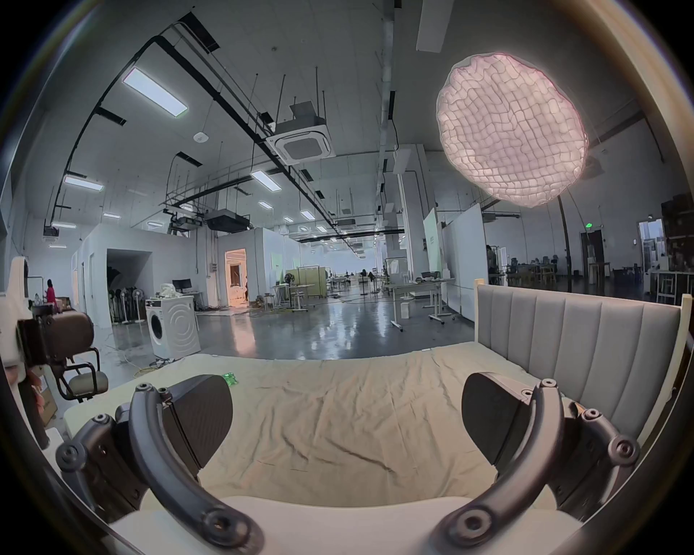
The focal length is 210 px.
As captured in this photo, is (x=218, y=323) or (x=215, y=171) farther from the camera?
(x=215, y=171)

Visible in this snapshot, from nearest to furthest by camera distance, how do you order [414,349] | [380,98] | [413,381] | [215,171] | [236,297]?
[413,381], [414,349], [380,98], [215,171], [236,297]

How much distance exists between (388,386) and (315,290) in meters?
6.581

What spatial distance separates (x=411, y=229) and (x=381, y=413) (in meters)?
6.143

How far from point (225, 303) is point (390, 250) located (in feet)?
22.092

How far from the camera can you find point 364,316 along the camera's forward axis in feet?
15.067

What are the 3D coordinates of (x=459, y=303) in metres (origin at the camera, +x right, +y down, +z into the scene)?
(2.086, 0.488, 3.446)

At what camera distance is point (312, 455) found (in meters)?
0.423

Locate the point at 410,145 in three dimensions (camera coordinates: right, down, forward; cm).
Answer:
(218.4, -455.8, 594.8)

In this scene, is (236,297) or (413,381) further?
(236,297)

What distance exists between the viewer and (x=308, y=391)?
2.617 feet

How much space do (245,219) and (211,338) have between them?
5226 millimetres

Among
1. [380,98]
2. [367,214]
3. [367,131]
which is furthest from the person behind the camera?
[367,214]

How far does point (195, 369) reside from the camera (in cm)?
95.4

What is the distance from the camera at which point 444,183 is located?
678.4cm

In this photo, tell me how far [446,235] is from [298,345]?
3553mm

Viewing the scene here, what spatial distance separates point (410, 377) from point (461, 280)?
3060 mm

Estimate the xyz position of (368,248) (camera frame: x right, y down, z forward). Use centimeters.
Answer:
(80.7, -108.9, 759.8)

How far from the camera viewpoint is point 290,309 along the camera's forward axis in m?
6.207

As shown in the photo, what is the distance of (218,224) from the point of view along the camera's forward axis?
6.426 m

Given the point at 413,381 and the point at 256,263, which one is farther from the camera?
the point at 256,263

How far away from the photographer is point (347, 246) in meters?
7.674

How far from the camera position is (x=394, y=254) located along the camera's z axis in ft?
24.500
